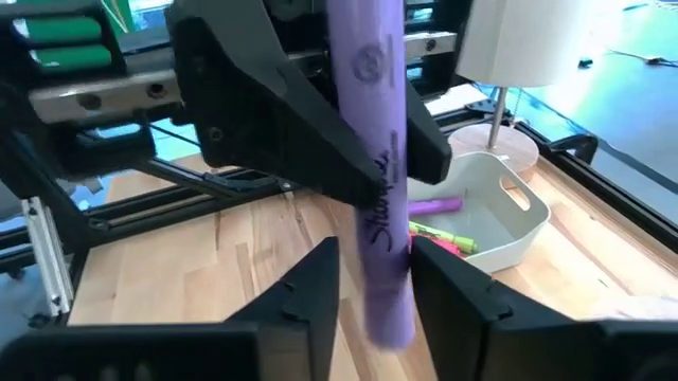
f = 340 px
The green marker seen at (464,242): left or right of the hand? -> It's right for the green marker seen at (464,242).
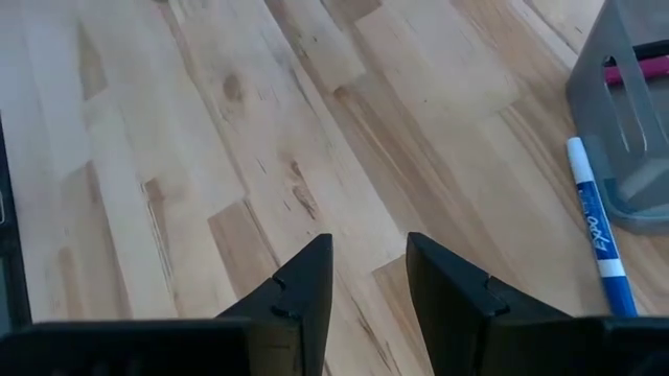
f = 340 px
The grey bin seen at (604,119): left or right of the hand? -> It's right for the grey bin seen at (604,119).
